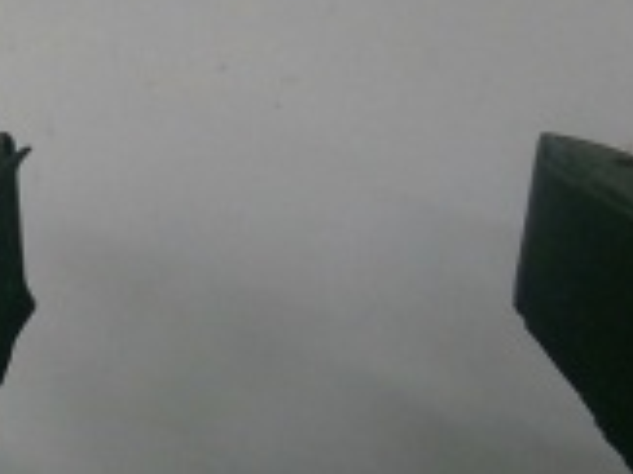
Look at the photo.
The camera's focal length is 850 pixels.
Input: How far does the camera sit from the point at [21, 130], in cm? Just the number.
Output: 15.5
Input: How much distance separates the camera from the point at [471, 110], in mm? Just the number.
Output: 156
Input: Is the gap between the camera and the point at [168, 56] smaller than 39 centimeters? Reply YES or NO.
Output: YES
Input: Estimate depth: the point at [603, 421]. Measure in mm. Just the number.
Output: 90
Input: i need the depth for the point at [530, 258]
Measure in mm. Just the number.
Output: 100
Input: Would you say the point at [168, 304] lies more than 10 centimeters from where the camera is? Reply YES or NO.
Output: YES
